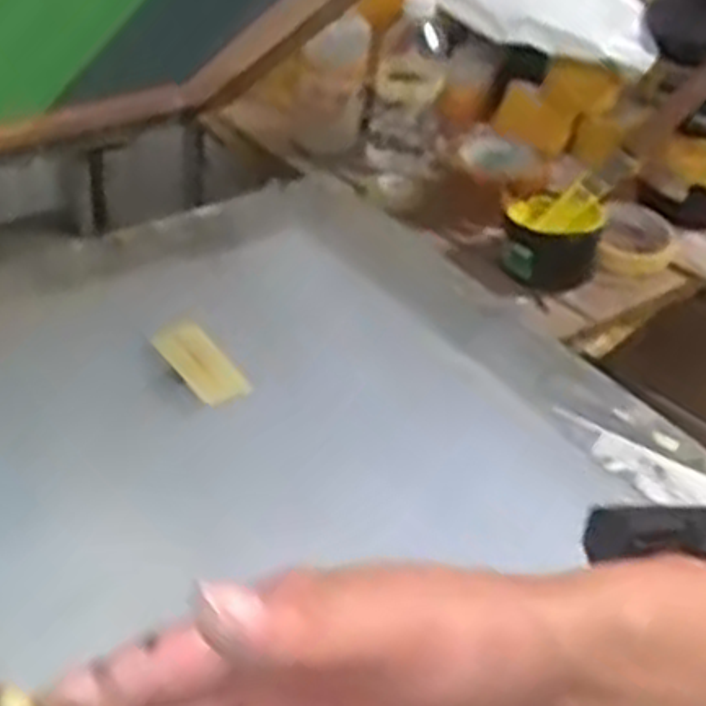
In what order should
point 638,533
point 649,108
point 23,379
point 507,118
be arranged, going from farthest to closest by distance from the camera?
1. point 507,118
2. point 649,108
3. point 23,379
4. point 638,533

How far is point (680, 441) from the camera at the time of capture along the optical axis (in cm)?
85.0

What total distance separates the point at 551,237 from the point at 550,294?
0.171 ft

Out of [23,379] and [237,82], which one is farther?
[237,82]

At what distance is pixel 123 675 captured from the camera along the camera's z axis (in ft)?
1.096

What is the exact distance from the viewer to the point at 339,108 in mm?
1197

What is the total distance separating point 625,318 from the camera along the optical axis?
1.096m

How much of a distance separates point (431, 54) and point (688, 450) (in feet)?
1.648

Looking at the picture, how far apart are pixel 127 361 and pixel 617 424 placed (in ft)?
1.231

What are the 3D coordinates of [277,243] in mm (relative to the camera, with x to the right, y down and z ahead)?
(-69, -101, 1076)

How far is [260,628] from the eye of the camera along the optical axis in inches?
10.88

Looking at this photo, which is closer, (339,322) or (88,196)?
(339,322)

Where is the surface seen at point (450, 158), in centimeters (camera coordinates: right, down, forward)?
(9.8, -19.4, 115.9)

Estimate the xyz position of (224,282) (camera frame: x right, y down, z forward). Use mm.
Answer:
(-113, -61, 1017)

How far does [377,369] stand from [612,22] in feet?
1.750

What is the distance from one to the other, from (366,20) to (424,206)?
0.192m

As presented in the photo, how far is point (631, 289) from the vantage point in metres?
1.109

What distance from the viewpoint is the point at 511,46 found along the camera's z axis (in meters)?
1.241

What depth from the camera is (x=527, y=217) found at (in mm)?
1078

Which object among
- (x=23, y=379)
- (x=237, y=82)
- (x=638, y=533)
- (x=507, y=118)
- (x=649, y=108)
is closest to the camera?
(x=638, y=533)

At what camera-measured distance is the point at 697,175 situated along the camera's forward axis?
1137mm

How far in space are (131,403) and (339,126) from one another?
44.9cm

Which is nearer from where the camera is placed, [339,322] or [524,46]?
[339,322]
